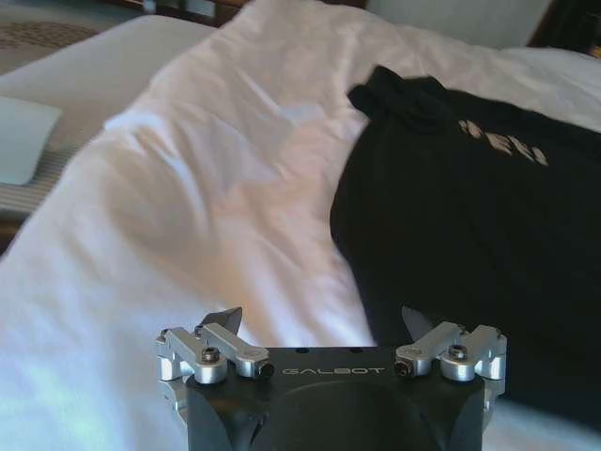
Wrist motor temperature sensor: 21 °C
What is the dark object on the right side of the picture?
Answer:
It is a black piece of clothing that looks like a shirt.
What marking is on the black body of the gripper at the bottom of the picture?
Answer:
It has the word "GALBOT" in light letters.
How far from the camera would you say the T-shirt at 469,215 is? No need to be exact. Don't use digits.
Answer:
four hundred ten millimetres
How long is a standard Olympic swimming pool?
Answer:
50 metres
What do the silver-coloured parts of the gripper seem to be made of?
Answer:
They seem to be made of metal.
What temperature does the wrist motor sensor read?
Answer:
21 °C
